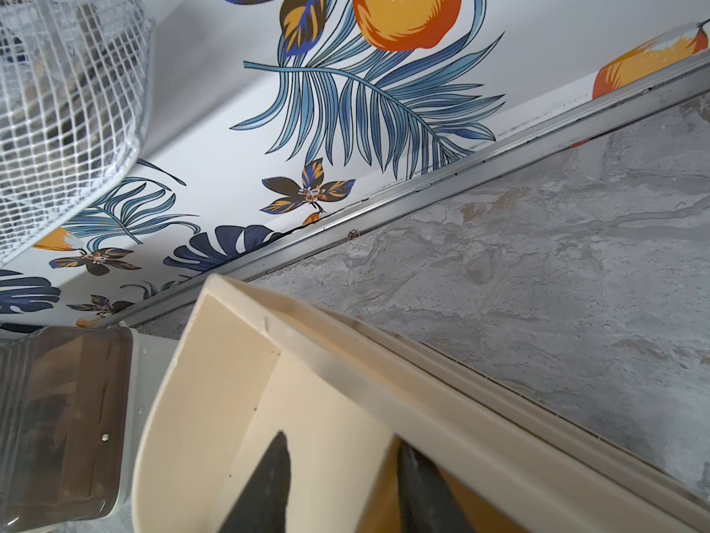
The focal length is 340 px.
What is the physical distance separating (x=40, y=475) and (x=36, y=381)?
0.261ft

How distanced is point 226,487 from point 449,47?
1.124 ft

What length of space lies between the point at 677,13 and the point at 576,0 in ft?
0.35

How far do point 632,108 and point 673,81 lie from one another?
0.04m

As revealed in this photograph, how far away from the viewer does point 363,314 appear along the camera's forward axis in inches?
16.02

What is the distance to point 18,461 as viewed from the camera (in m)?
0.31

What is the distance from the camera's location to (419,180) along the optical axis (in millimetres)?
421

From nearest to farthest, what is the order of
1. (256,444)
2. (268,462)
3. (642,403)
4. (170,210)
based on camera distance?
(268,462), (256,444), (642,403), (170,210)

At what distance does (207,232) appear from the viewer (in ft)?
1.62

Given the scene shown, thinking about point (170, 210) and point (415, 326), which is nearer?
point (415, 326)

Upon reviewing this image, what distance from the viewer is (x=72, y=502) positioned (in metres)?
0.32

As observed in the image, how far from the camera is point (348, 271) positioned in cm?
43.4

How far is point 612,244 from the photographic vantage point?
12.27 inches

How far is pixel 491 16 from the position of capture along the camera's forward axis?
281 millimetres

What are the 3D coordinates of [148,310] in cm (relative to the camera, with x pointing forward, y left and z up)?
(62.3, 38.2, -7.5)

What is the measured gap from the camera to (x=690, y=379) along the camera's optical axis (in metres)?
0.27

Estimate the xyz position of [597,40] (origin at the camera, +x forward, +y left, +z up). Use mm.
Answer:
(318, -224, 195)

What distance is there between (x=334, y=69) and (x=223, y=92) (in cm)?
10.2

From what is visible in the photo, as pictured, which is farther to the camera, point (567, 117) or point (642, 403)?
point (567, 117)

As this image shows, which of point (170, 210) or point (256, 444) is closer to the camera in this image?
point (256, 444)

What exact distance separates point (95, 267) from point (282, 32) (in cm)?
47.6

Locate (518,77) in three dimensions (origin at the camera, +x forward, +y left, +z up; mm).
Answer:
(343, -164, 177)

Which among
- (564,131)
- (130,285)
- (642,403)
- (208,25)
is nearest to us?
(208,25)
